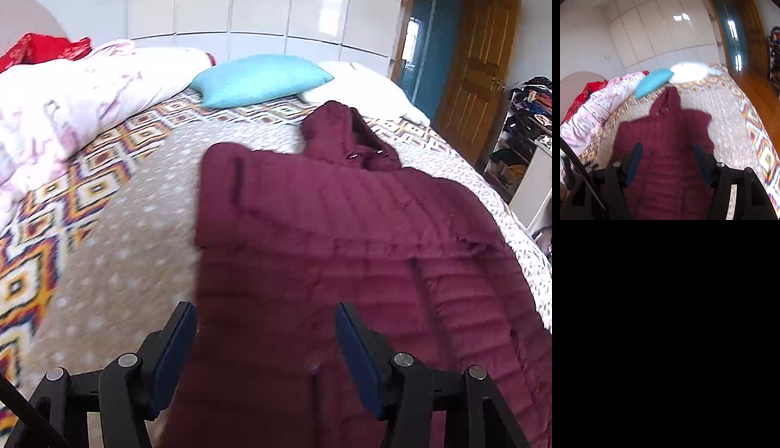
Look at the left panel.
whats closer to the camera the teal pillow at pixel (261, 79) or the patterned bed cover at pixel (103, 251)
patterned bed cover
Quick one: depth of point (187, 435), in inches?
5.3
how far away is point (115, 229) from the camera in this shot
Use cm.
30.3
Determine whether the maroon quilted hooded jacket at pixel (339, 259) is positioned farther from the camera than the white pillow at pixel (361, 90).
no
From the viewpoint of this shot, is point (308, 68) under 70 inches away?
yes
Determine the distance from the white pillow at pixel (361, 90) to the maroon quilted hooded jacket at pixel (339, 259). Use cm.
72.6
